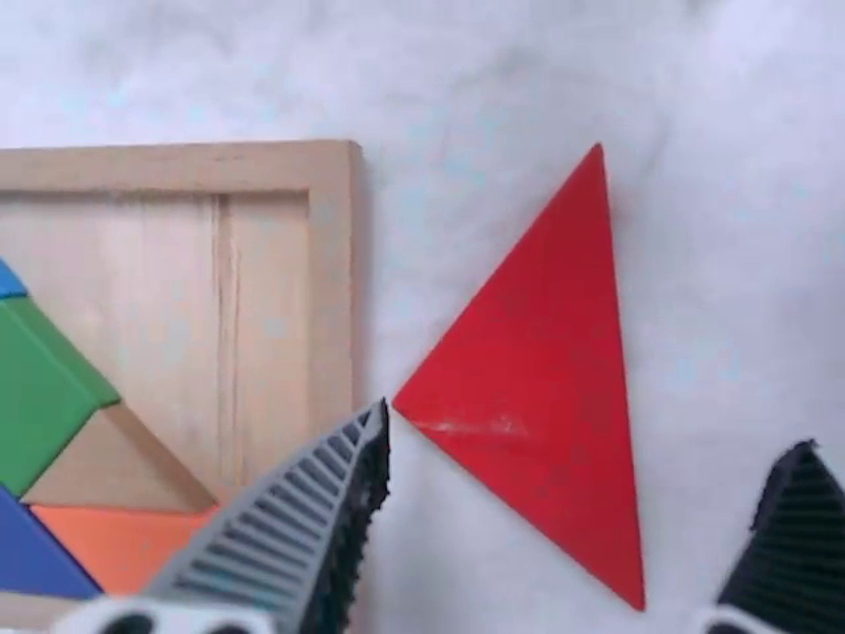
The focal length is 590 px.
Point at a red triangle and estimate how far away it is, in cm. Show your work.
Position in the image: (548, 383)
Endpoints: (396, 398), (624, 376)
Span in pixels = √((624 - 396)² + (398 - 376)²) = 229 px
True span ≈ 4.8 cm
Depth = focal length × true span / span in pixels = 590 × 4.8 / 229 = 12.4 cm
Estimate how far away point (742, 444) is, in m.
0.122
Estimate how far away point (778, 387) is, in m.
0.119
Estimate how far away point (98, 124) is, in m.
0.144
